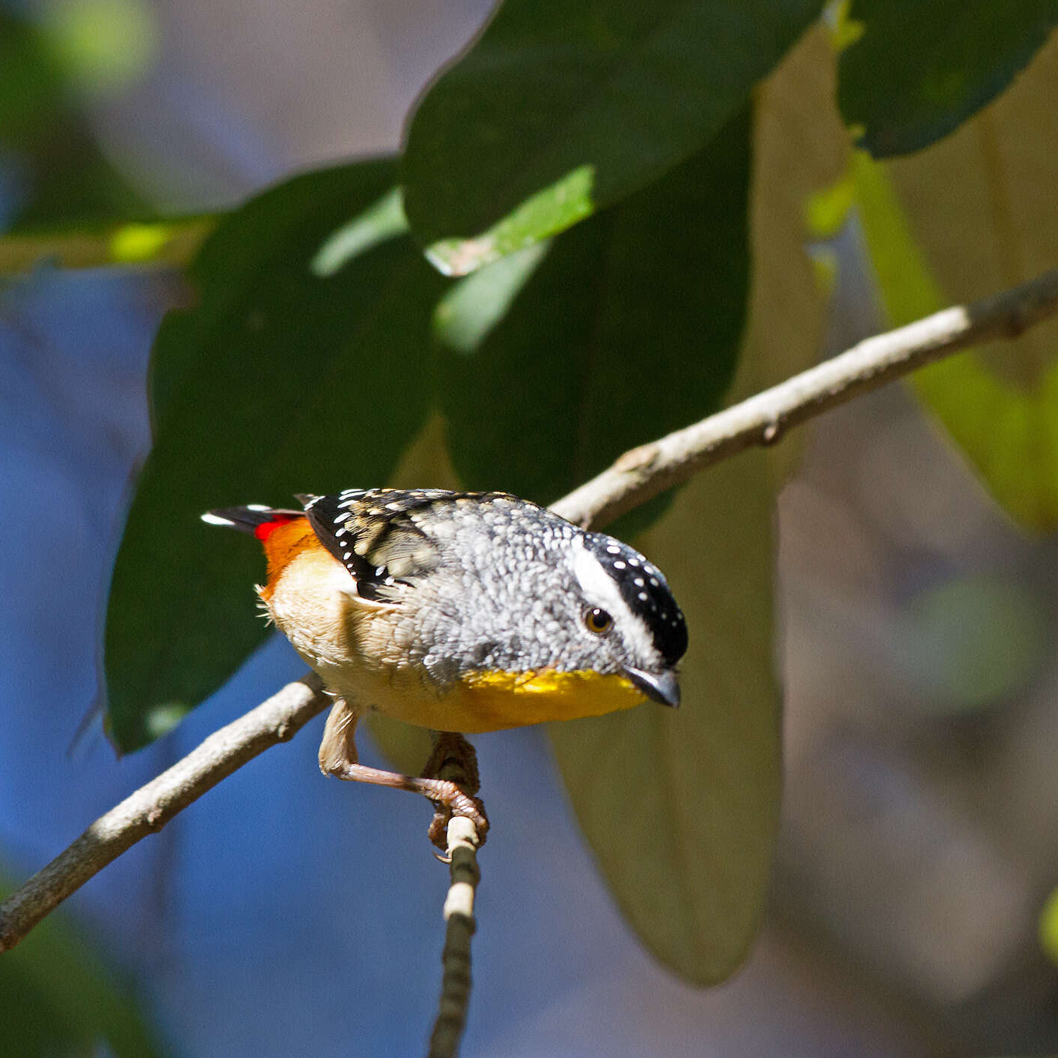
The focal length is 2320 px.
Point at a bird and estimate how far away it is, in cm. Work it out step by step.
Pixel: (461, 620)
Edges: (206, 519), (680, 658)
Span in pixels = √((680 - 206)² + (658 - 519)²) = 494 px
Actual span ≈ 6.8 cm
Distance = focal length · actual span / span in pixels = 2320 · 6.8 / 494 = 31.9 cm
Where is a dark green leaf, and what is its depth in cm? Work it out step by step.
Pixel: (256, 427)
Edges: (117, 739), (378, 161)
Span in pixels = √((378 - 117)² + (739 - 161)²) = 634 px
Actual span ≈ 10.4 cm
Distance = focal length · actual span / span in pixels = 2320 · 10.4 / 634 = 38.1 cm
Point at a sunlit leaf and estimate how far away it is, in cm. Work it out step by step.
Pixel: (719, 569)
Edges: (665, 962), (819, 30)
Span in pixels = √((819 - 665)² + (962 - 30)²) = 945 px
Actual span ≈ 16.0 cm
Distance = focal length · actual span / span in pixels = 2320 · 16.0 / 945 = 39.3 cm
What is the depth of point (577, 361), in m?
0.367
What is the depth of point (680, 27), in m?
0.352
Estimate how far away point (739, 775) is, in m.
0.390
